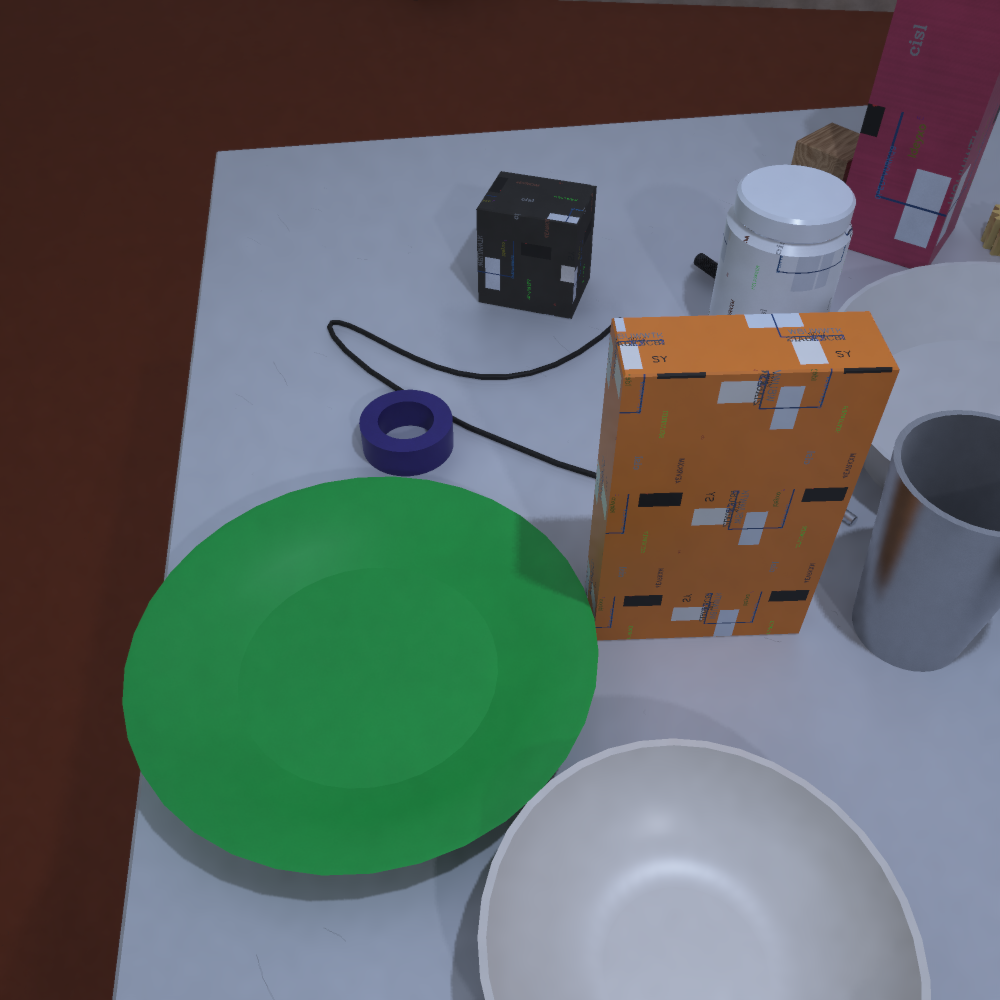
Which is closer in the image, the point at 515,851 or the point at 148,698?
the point at 515,851

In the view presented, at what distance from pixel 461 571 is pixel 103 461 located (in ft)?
4.03

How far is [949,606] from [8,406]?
161.5 centimetres

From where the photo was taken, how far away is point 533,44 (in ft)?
8.79

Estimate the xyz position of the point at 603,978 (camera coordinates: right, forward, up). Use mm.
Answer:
(38, 353, -177)

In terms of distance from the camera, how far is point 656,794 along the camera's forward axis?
0.39 meters

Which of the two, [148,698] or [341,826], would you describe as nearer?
[341,826]

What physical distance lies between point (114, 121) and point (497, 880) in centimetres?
247.7

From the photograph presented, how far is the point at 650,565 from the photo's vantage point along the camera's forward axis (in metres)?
0.42

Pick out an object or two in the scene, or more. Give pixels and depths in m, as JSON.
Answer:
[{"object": "box", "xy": [728, 467], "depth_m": 0.377}]

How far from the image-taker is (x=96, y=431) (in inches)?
62.46

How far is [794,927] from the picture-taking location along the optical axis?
363 millimetres

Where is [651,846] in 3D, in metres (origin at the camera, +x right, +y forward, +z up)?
(0.061, 0.384, -0.139)

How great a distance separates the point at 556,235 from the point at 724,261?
105 millimetres

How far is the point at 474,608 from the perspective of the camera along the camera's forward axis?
0.47 metres

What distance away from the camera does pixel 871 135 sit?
63.7 cm

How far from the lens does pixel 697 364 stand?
345 millimetres

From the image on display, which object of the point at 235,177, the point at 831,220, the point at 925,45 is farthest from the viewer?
the point at 235,177
